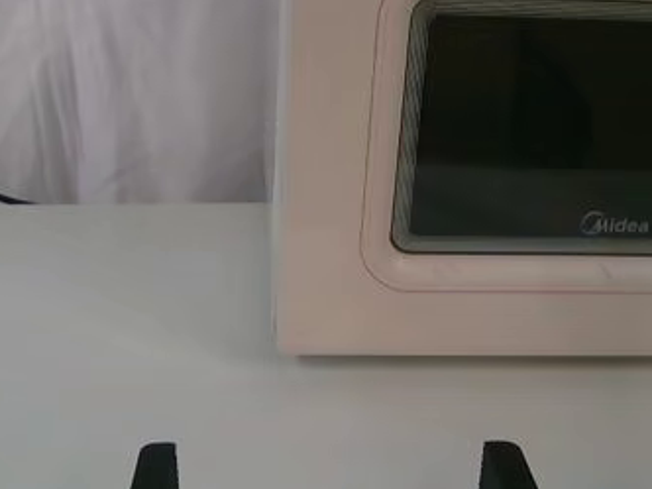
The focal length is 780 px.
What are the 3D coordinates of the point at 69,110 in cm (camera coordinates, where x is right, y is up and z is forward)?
(-21.6, 11.2, 64.0)

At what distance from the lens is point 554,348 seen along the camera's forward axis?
16.36 inches

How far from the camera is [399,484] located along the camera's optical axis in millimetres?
338

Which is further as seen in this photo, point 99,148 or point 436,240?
point 99,148

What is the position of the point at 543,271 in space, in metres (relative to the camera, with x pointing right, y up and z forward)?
(0.108, -0.013, 0.397)

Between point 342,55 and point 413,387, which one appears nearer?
point 342,55

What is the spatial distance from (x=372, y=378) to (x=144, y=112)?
349mm

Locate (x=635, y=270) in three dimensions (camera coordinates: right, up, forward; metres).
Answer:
(0.156, -0.012, 0.402)

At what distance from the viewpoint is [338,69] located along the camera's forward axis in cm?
34.1

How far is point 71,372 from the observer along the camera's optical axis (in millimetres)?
401

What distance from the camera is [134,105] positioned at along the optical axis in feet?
2.12

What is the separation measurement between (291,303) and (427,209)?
0.267 ft

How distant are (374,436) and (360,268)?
8.0 cm

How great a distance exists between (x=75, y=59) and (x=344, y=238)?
359mm

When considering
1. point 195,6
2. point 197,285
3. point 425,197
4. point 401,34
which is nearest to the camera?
point 401,34

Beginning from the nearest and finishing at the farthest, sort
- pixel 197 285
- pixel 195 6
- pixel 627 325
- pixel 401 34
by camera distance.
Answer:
pixel 401 34
pixel 627 325
pixel 197 285
pixel 195 6

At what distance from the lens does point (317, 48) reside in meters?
0.34

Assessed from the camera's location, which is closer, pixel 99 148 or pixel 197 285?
pixel 197 285

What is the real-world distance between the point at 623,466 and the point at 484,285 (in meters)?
0.10

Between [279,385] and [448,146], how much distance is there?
0.15 m

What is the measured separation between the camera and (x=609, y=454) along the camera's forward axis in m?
0.36

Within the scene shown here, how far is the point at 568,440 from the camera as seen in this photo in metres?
0.37

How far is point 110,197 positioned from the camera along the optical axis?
0.68 meters
